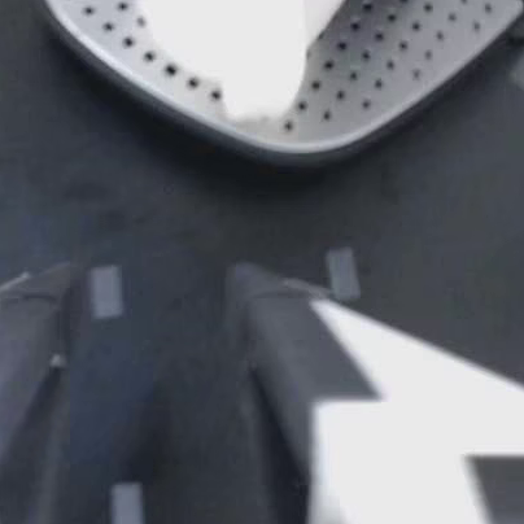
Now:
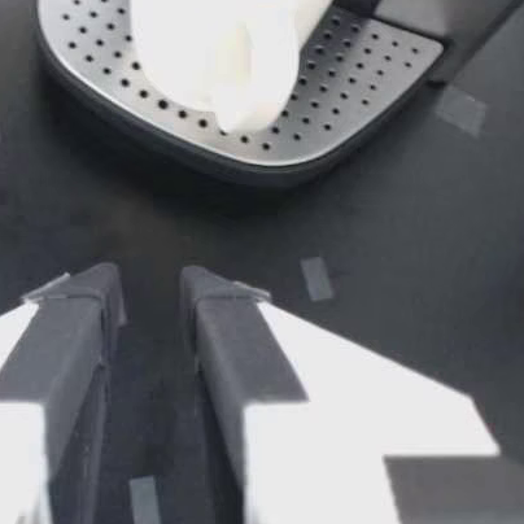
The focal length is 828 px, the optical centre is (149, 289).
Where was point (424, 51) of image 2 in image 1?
[499, 8]
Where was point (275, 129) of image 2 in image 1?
[302, 104]
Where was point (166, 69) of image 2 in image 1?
[173, 33]
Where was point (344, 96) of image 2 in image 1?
[391, 65]
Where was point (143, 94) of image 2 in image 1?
[149, 56]
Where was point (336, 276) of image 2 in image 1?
[365, 273]
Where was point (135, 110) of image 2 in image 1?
[140, 77]
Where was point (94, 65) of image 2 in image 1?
[93, 20]
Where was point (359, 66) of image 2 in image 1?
[415, 27]
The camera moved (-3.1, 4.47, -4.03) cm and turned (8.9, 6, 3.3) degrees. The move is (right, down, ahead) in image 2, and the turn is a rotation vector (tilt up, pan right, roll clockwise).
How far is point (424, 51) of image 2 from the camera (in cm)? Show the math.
In image 1: (499, 8)
Lens distortion: small
Corrected for the turn = (499, 8) rotated by (-8.9, -6, -3.3) degrees = (377, 137)
Parallax in y = 137 - 51 = 86 px
Pixels from centre = 137 - 289 = -152 px
Depth = (focal length * move down - pixels from centre * move ahead) / parallax = (828 * 4.47 - (-152) * (-4.03)) / 86 = (3701.16 - 612.56) / 86 = 3088.6 / 86 = 35.9 cm
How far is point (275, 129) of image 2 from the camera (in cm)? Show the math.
In image 1: (302, 104)
Lens distortion: small
Corrected for the turn = (302, 104) rotated by (-8.9, -6, -3.3) degrees = (204, 231)
Parallax in y = 231 - 129 = 102 px
Pixels from centre = 231 - 289 = -58 px
Depth = (focal length * move down - pixels from centre * move ahead) / parallax = (828 * 4.47 - (-58) * (-4.03)) / 102 = (3701.16 - 233.74) / 102 = 3467.42 / 102 = 34.0 cm
